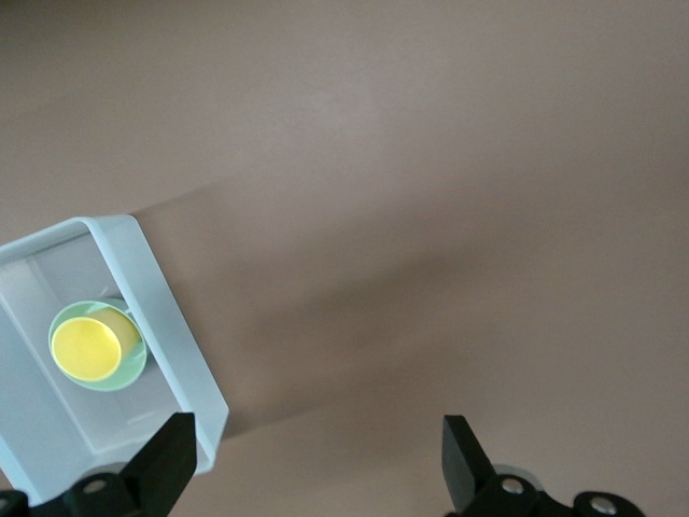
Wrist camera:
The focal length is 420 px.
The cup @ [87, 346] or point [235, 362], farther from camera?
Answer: Point [235, 362]
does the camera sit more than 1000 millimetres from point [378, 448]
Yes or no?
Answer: No
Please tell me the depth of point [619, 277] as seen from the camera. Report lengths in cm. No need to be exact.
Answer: 53 centimetres
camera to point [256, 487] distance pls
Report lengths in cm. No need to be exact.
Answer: 62 centimetres
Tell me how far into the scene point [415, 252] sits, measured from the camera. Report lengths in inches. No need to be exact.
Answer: 21 inches
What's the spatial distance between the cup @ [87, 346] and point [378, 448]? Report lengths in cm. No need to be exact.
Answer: 41 centimetres
